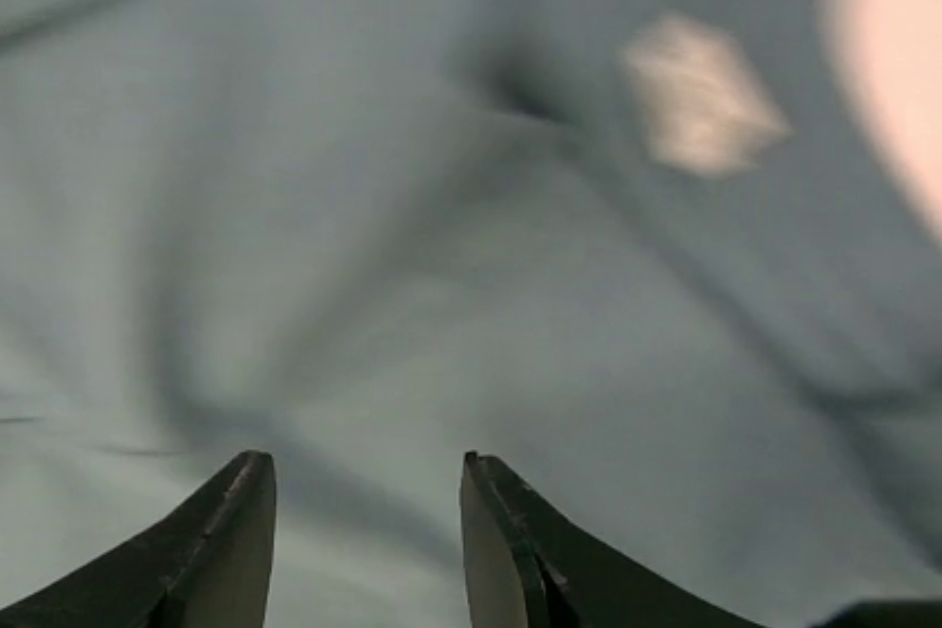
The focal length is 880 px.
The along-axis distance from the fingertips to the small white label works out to 3.3 inches.
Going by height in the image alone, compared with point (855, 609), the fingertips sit higher.
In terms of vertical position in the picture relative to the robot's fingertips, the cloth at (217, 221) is further up.
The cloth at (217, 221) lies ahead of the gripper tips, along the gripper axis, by 3.3 inches.
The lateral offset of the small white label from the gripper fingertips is 2.8 inches to the right.
